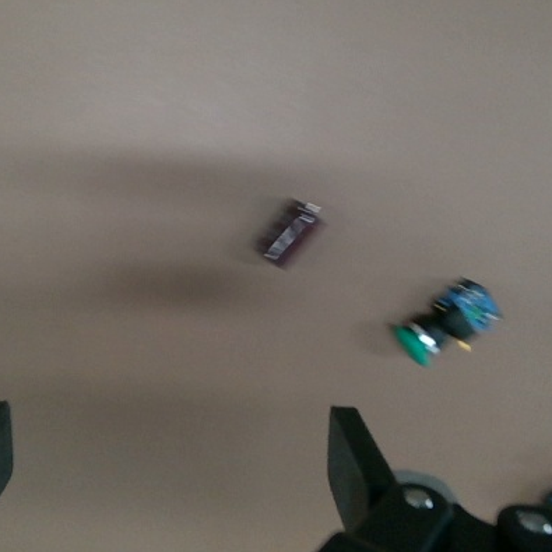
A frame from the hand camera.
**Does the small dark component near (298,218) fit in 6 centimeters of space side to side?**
Yes.

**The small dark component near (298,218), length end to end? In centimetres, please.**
5.6 centimeters.

